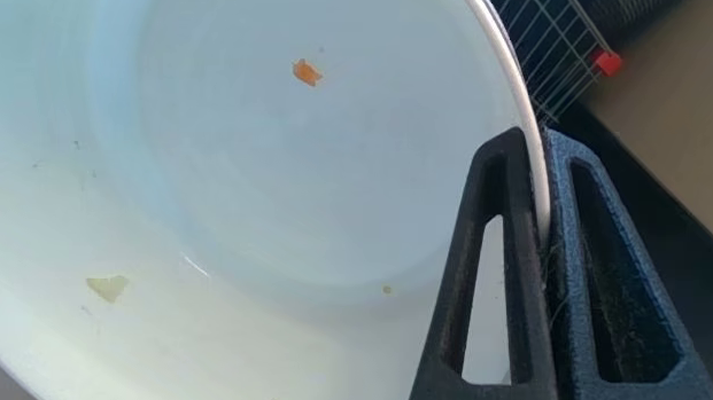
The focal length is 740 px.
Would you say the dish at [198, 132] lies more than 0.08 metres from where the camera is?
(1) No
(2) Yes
(2)

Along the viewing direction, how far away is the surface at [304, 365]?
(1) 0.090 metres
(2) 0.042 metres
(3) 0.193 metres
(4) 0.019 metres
(3)

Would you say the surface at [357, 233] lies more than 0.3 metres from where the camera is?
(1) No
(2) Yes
(1)

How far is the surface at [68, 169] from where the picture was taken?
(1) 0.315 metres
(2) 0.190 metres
(2)

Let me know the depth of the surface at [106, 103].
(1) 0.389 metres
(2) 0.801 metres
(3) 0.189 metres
(3)

